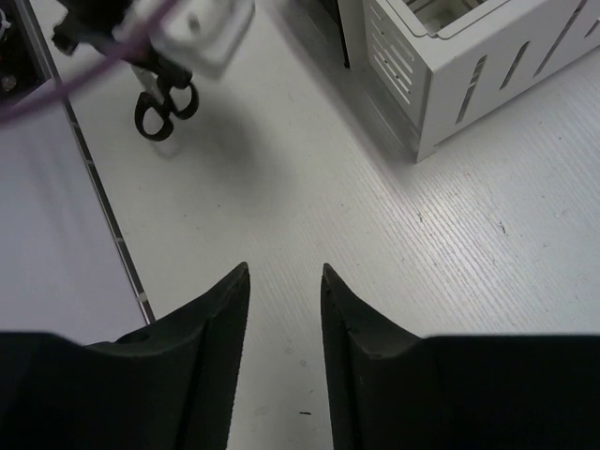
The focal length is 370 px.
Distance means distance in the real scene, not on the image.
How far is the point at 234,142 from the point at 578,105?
28.6 cm

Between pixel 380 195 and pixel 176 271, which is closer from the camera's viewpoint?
pixel 380 195

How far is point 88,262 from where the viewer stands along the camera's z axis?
360mm

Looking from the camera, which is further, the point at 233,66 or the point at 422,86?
the point at 233,66

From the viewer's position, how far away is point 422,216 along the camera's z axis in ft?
0.97

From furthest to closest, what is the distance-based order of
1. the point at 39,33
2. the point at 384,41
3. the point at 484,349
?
the point at 39,33 > the point at 384,41 > the point at 484,349

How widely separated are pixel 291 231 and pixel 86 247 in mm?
211

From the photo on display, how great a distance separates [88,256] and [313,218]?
0.751 feet

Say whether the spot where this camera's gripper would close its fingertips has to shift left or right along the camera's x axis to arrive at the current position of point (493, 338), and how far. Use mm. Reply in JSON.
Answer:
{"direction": "right", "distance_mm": 24}

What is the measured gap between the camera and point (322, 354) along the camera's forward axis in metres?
0.30

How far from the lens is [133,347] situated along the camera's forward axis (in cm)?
6.6

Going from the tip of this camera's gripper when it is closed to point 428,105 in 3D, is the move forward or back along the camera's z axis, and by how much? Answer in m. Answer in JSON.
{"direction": "forward", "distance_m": 0.063}

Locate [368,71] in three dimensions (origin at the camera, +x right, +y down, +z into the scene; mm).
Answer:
(61, -142, 327)

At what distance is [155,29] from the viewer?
0.628 ft

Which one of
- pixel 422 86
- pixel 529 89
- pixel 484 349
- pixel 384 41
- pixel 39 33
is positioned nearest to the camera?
pixel 484 349

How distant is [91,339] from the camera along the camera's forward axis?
34.5 cm

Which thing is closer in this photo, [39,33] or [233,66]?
[233,66]

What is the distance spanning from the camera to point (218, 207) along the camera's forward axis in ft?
1.11

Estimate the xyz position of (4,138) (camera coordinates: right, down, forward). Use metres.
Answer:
(-0.339, -0.106, 0.416)

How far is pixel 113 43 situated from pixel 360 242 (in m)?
0.22

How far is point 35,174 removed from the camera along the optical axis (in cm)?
39.6

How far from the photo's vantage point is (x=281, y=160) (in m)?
0.33

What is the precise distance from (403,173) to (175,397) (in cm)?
27.5

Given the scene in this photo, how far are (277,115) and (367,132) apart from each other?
0.278ft

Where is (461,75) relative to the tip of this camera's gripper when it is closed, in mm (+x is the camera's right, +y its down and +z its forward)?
(95, -101, 50)

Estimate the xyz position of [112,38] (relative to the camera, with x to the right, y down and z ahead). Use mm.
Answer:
(-108, -110, 208)

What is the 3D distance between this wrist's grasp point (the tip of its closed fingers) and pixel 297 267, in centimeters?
16.4
